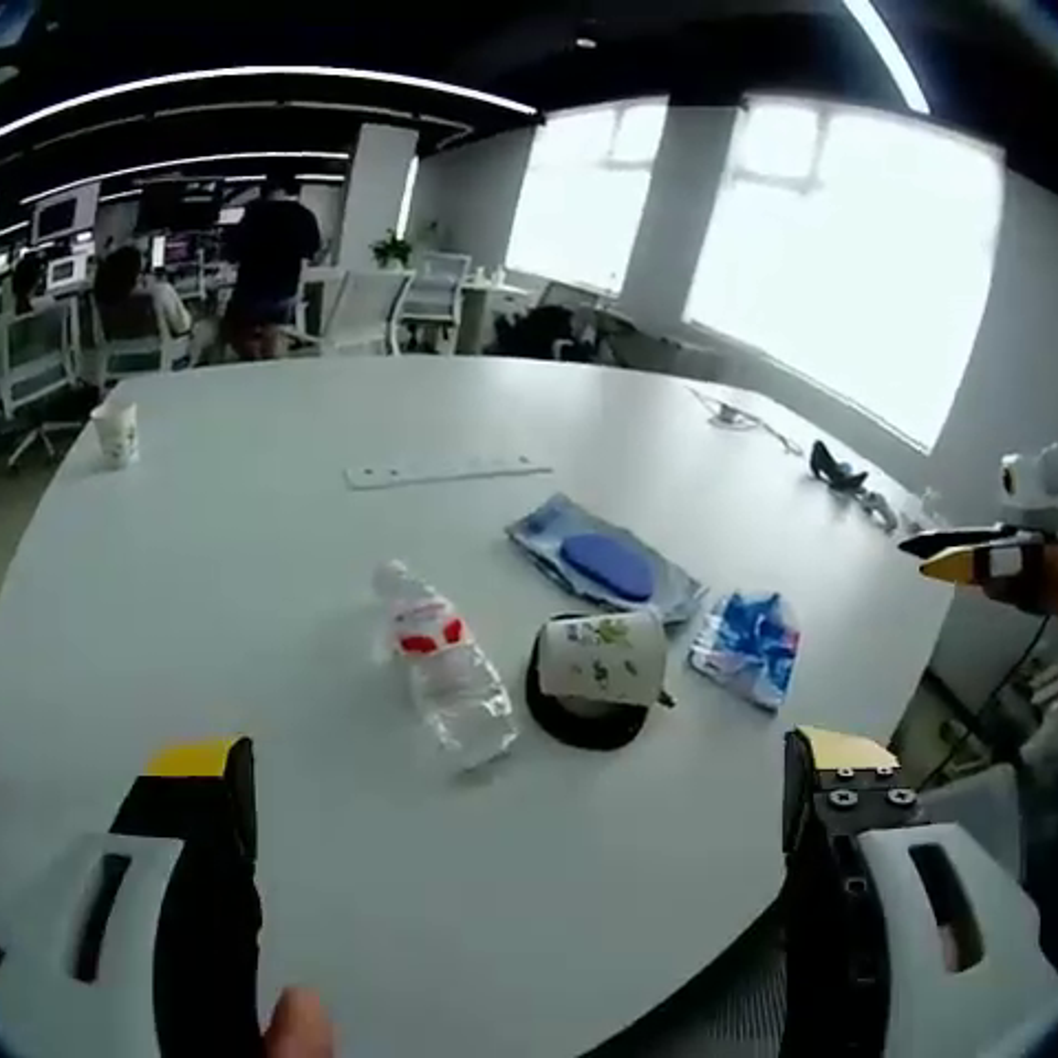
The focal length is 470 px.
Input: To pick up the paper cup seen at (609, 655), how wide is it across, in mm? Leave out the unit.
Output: 60
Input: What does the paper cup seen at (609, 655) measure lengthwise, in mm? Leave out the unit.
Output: 86
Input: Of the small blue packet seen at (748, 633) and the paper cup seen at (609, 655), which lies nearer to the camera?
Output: paper cup
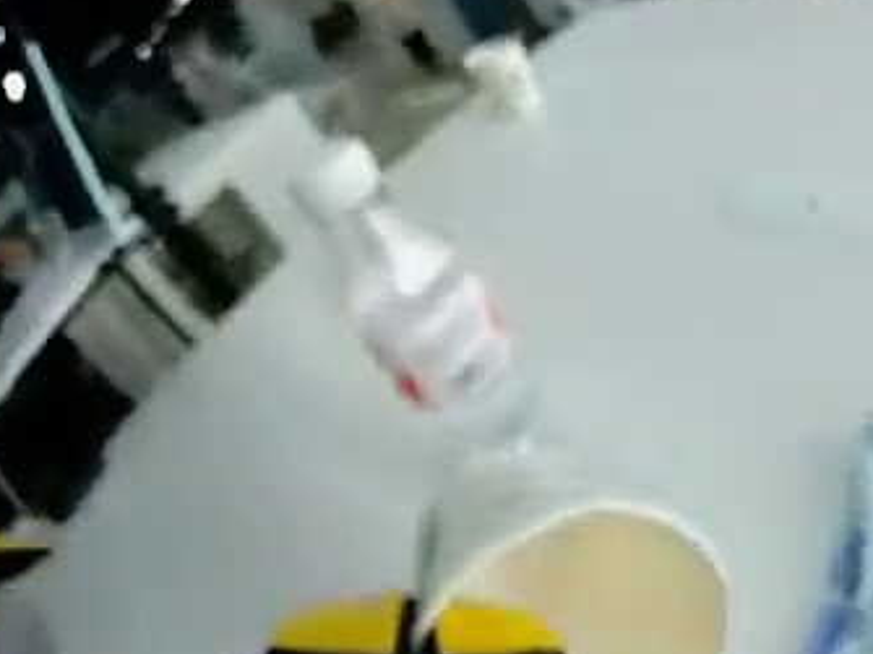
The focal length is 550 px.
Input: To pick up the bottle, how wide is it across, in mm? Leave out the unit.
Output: 49
